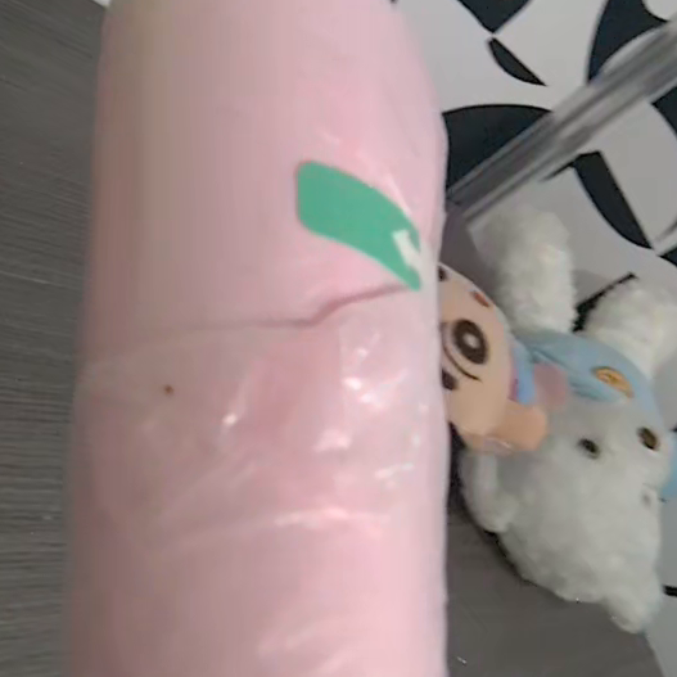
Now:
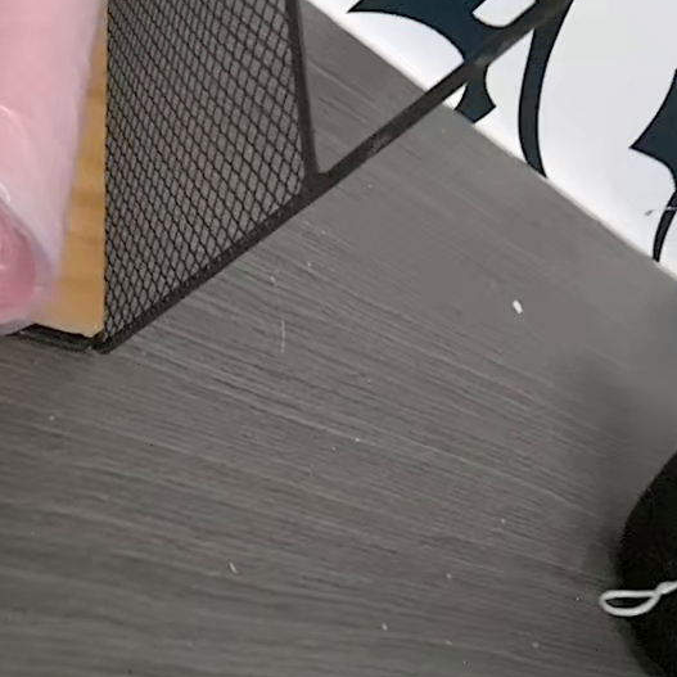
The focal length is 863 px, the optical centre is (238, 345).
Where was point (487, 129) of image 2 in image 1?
hidden
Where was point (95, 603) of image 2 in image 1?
out of view
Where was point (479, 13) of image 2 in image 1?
out of view
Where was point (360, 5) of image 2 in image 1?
out of view
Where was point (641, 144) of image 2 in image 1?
hidden
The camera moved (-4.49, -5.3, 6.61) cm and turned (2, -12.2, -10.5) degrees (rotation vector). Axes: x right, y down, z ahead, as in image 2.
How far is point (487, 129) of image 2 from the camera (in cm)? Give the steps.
Match in image 1: hidden, so can't triangulate
Estimated depth ≈ 53.8 cm
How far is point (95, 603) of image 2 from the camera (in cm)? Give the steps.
Match in image 1: out of view, so can't triangulate
Estimated depth ≈ 22.2 cm
